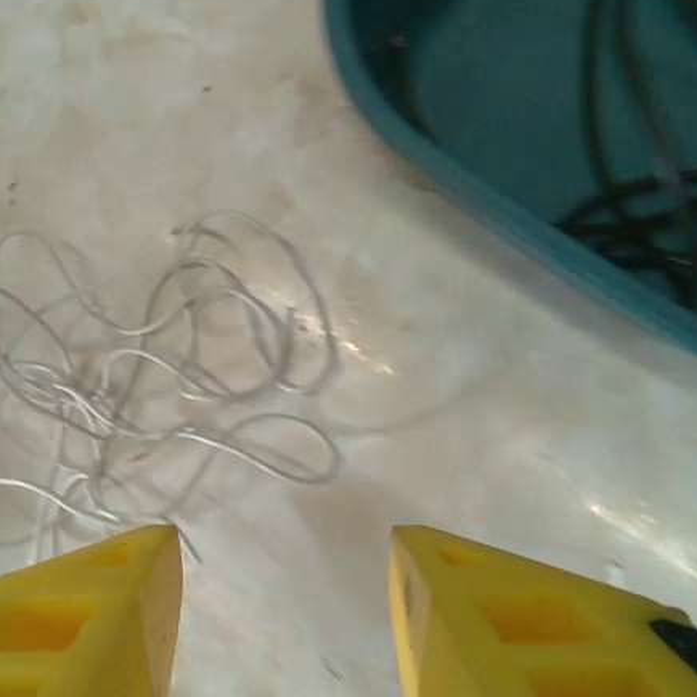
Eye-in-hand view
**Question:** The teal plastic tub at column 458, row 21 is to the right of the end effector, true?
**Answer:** Yes.

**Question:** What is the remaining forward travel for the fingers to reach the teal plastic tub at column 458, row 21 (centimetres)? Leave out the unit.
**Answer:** 14.3

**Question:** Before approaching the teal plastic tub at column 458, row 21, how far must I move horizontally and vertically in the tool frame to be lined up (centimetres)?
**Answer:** 5.4 to the right, then 7.1 up

